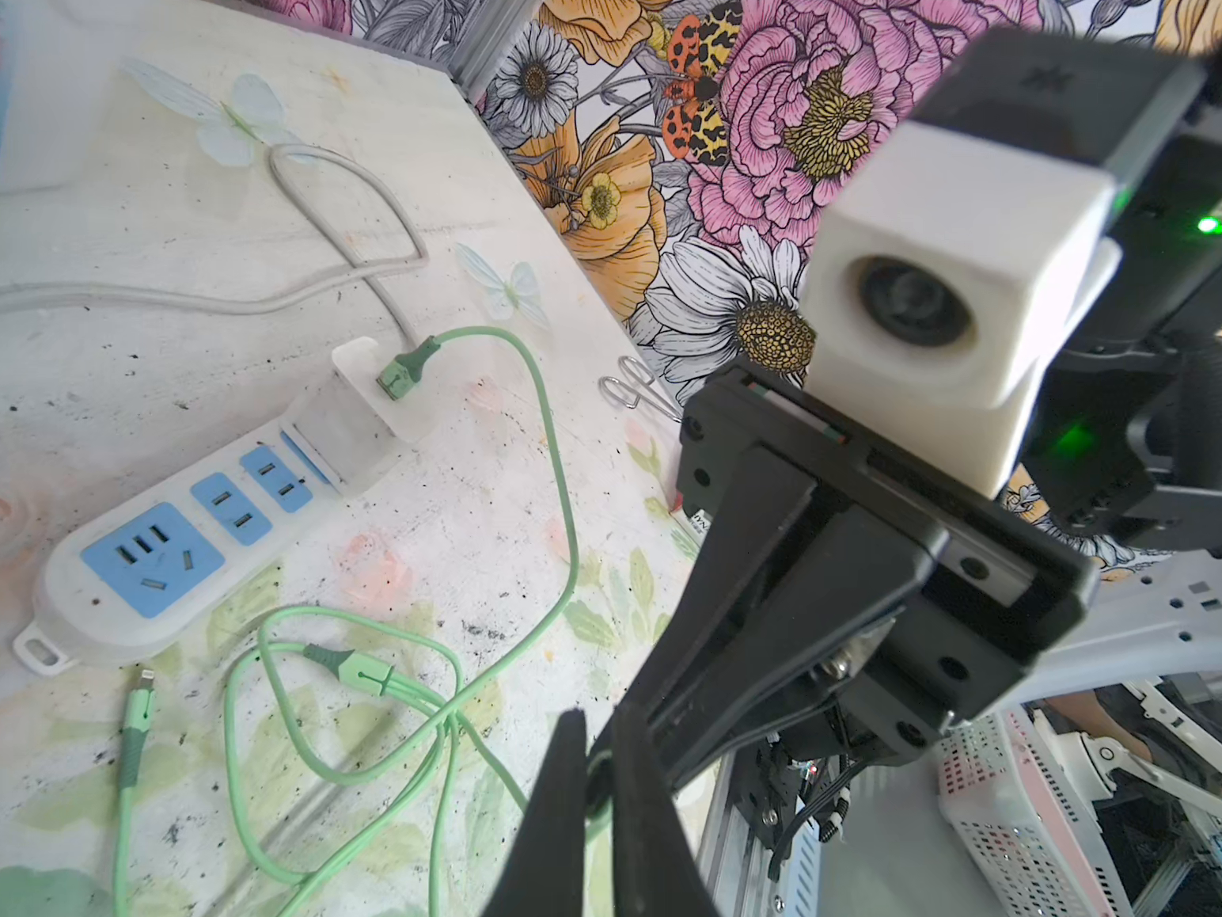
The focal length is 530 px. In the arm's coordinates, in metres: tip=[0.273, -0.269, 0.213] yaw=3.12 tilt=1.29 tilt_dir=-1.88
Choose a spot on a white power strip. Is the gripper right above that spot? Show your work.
White power strip: at (191, 548)
Spot straight below the gripper: (233, 842)
Gap right in the image ~ -0.060 m
Gap up in the image ~ 0.090 m
Image right, in the arm's axes = (cos(yaw), sin(yaw)) = (cos(3.12), sin(3.12)) = (-1.000, 0.022)
Image up, in the arm's axes = (-sin(yaw), cos(yaw)) = (-0.022, -1.000)
Move = gap right * image right + gap up * image up = -0.060 * (-1.000, 0.022) + 0.090 * (-0.022, -1.000) = (0.058, -0.091) m
New position = tip + move = (0.273, -0.269) + (0.058, -0.091) = (0.331, -0.360) m
Length of the move = sqrt(0.058**2 + (-0.091)**2) = 0.108 m
Lined up (within 0.02 m)? 0.108 >= 0.02, so no
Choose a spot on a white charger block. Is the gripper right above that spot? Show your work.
White charger block: at (354, 425)
Spot straight below the gripper: (233, 842)
Gap right in the image ~ -0.025 m, ignoring height (the point only appears right of the landing spot because of the viewpoint)
Gap up in the image ~ 0.151 m
Image right, in the arm's axes = (cos(yaw), sin(yaw)) = (cos(3.12), sin(3.12)) = (-1.000, 0.022)
Image up, in the arm's axes = (-sin(yaw), cos(yaw)) = (-0.022, -1.000)
Move = gap right * image right + gap up * image up = -0.025 * (-1.000, 0.022) + 0.151 * (-0.022, -1.000) = (0.022, -0.152) m
New position = tip + move = (0.273, -0.269) + (0.022, -0.152) = (0.295, -0.421) m
Length of the move = sqrt(0.022**2 + (-0.152)**2) = 0.154 m
Lined up (within 0.02 m)? 0.154 >= 0.02, so no
